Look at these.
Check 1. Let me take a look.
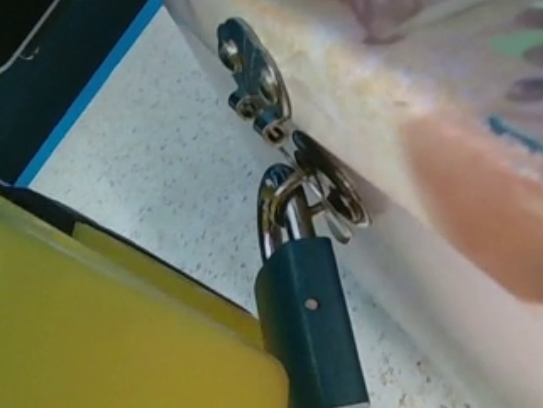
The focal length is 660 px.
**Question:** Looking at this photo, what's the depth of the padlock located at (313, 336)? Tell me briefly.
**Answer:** The depth of the padlock located at (313, 336) is 9.7 cm.

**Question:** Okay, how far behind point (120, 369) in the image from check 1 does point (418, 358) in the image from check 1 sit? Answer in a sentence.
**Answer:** The range offset of point (418, 358) in the image from check 1 beyond point (120, 369) in the image from check 1 is 14.8 cm.

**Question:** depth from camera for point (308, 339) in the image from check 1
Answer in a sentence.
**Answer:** The distance from the camera to point (308, 339) in the image from check 1 is 9.7 cm.

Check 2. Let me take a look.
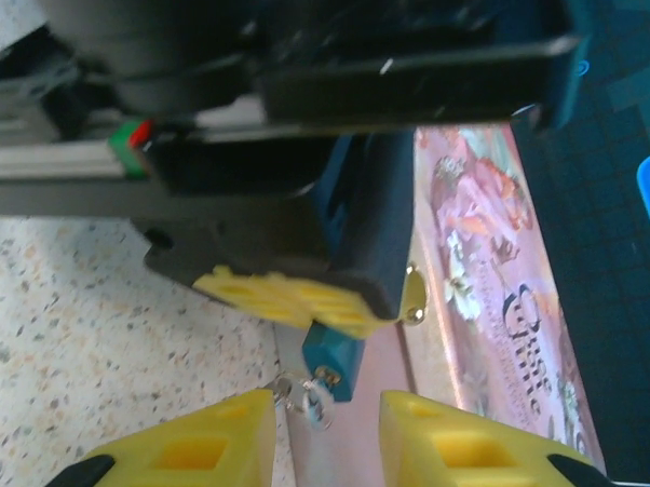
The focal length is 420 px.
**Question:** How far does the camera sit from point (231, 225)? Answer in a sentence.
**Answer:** The estimated depth of point (231, 225) from the camera is 6.7 cm.

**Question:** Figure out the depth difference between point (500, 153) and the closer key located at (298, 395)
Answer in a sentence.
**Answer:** The front-to-back separation from the key located at (298, 395) back to point (500, 153) is 14.4 cm.

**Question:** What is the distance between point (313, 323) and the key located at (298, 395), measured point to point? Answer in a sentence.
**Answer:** Measured point to point, point (313, 323) and the key located at (298, 395) are 2.1 cm apart.

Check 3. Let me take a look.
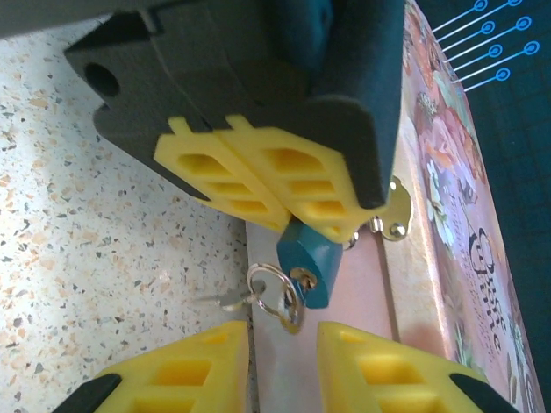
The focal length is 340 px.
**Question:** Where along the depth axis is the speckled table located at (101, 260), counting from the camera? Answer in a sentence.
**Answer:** The camera sees the speckled table located at (101, 260) at a depth of 13.2 cm.

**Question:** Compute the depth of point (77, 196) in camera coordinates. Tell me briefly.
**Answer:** The camera sees point (77, 196) at a depth of 13.1 cm.

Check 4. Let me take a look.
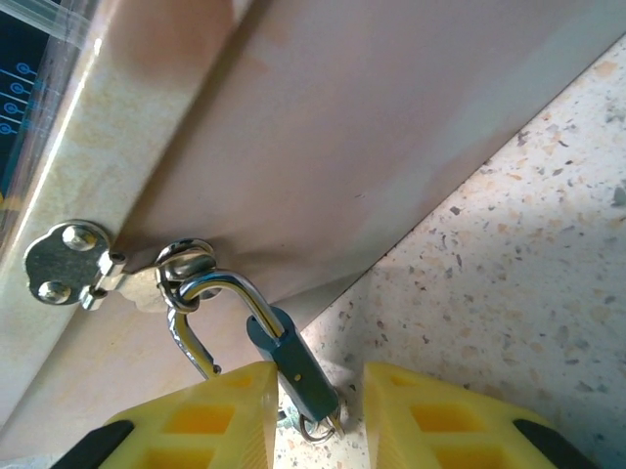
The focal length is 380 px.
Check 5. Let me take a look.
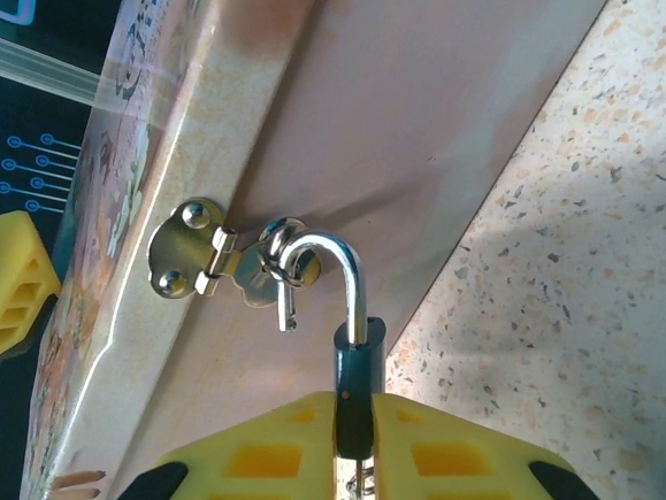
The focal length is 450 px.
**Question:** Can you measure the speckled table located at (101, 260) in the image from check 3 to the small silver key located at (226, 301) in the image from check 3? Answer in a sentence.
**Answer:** The actual distance between the speckled table located at (101, 260) in the image from check 3 and the small silver key located at (226, 301) in the image from check 3 is close to 5.8 cm.

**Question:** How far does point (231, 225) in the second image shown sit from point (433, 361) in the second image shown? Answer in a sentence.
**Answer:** The Euclidean distance from point (433, 361) in the second image shown to point (231, 225) in the second image shown measures 10.1 cm.

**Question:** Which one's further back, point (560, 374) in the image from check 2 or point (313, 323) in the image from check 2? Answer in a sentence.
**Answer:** Comparing point (313, 323) in the image from check 2 and point (560, 374) in the image from check 2, the more distant object is point (560, 374) in the image from check 2.

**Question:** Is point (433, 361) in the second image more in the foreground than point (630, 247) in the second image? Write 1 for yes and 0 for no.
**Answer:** 1

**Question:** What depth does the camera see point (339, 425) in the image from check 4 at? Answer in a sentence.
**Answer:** Point (339, 425) in the image from check 4 has a depth from the camera of 10.9 cm.

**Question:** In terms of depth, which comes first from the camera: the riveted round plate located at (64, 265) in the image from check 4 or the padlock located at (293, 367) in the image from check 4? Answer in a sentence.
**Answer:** The nearer to the camera, of the riveted round plate located at (64, 265) in the image from check 4 and the padlock located at (293, 367) in the image from check 4, is the riveted round plate.

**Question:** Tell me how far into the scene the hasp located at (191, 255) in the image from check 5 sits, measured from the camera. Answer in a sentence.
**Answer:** The distance between the lens and the hasp located at (191, 255) in the image from check 5 is 9.1 cm.

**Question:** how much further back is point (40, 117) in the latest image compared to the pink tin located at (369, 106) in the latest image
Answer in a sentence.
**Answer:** The camera's distance to point (40, 117) in the latest image is greater than its distance to the pink tin located at (369, 106) in the latest image by 62.5 cm.

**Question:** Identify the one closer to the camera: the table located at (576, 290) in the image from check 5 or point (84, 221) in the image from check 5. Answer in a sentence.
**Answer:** Looking at the table located at (576, 290) in the image from check 5 and point (84, 221) in the image from check 5, what sits nearer the lens is the table located at (576, 290) in the image from check 5.

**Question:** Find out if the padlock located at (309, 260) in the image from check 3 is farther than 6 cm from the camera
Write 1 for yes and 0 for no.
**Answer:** 1

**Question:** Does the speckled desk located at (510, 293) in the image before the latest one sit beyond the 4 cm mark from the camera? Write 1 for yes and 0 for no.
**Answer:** 1

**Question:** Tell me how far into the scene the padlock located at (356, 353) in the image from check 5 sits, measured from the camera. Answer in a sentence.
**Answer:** The depth of the padlock located at (356, 353) in the image from check 5 is 8.9 cm.

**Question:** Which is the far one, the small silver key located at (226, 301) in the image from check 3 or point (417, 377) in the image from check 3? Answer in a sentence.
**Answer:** As for the small silver key located at (226, 301) in the image from check 3 and point (417, 377) in the image from check 3, the farther away is the small silver key located at (226, 301) in the image from check 3.

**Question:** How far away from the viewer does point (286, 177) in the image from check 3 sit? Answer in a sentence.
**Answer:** The distance from the camera to point (286, 177) in the image from check 3 is 6.7 cm.

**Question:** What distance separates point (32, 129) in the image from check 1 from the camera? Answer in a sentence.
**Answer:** Along the camera's viewing axis, point (32, 129) in the image from check 1 is 67.5 cm out.

